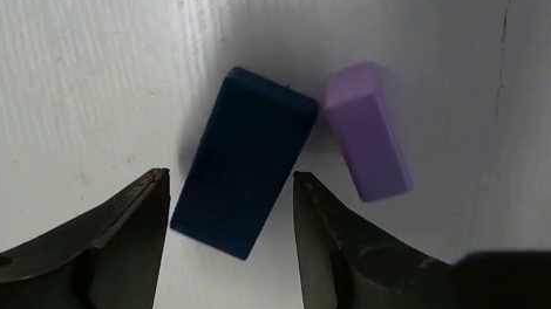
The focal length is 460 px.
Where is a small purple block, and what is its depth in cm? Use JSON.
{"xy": [356, 110], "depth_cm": 11.5}
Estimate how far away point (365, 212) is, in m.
0.158
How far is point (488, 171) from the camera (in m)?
0.145
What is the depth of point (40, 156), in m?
0.175
